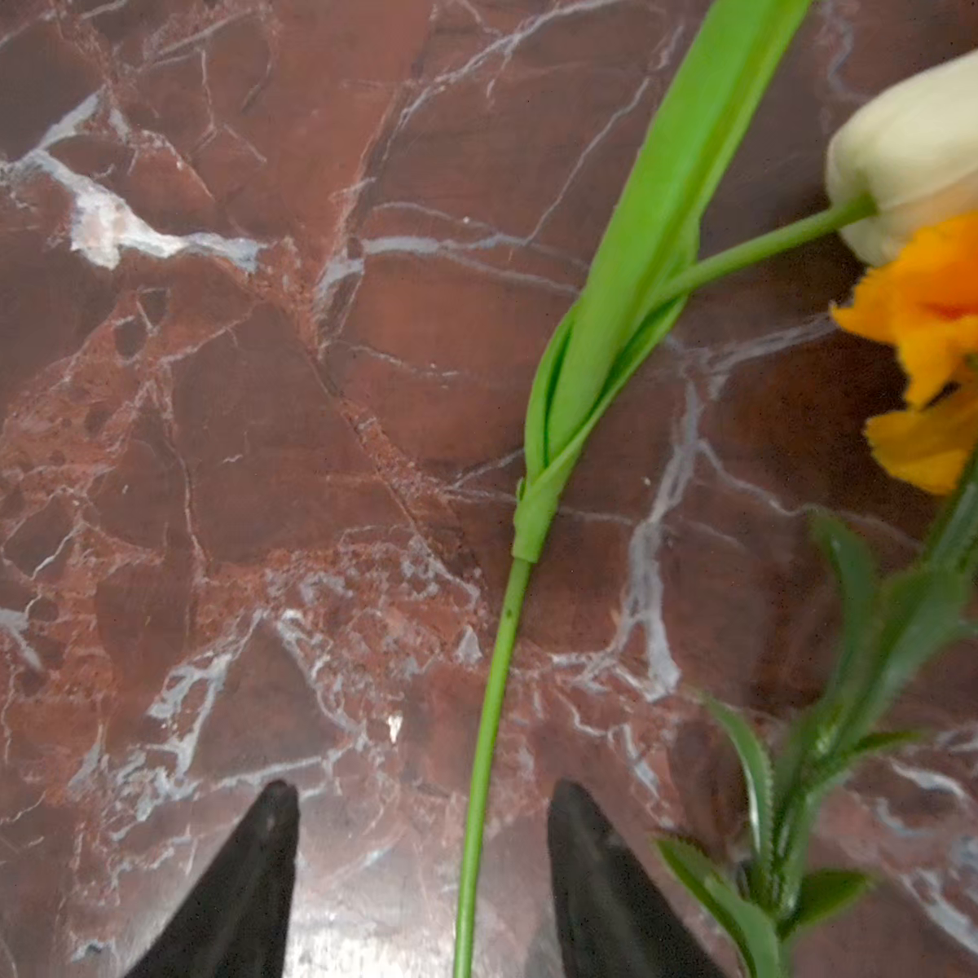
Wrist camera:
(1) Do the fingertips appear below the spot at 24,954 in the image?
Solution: no
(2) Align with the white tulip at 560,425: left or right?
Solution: right
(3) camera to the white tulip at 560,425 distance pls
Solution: approx. 13.1 cm
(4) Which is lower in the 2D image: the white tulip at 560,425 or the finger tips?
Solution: the finger tips
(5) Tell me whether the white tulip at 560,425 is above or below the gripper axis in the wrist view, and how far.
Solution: up by 4.2 cm
